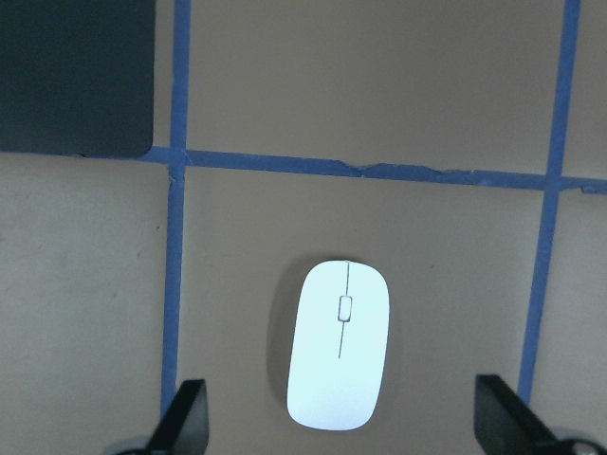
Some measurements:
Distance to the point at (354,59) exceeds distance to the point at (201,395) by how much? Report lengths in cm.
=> 12.0cm
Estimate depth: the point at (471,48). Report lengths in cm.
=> 25.8cm
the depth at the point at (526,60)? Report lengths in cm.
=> 26.0cm
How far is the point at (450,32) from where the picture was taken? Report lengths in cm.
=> 25.7cm
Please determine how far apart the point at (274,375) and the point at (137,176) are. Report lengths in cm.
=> 15.2cm
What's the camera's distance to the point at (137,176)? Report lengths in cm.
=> 26.5cm
